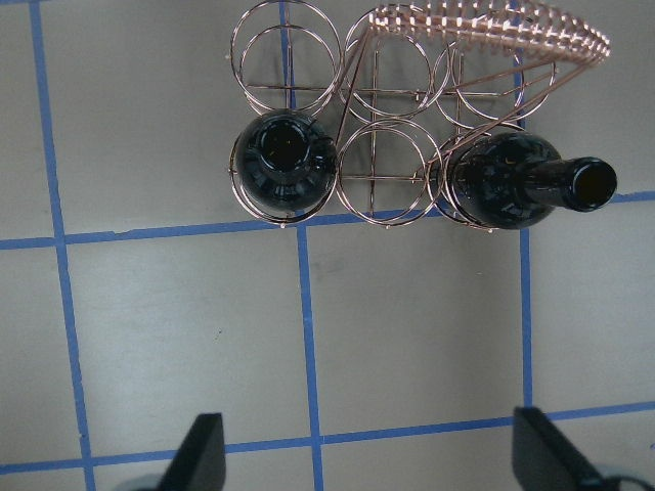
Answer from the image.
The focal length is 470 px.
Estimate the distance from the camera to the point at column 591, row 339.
52.2 centimeters.
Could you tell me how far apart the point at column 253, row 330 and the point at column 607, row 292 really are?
38.8 centimeters.
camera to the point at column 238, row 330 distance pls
49.7 centimeters.
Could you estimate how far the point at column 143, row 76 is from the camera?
46.7 centimeters.
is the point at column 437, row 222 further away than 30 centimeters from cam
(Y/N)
Y.
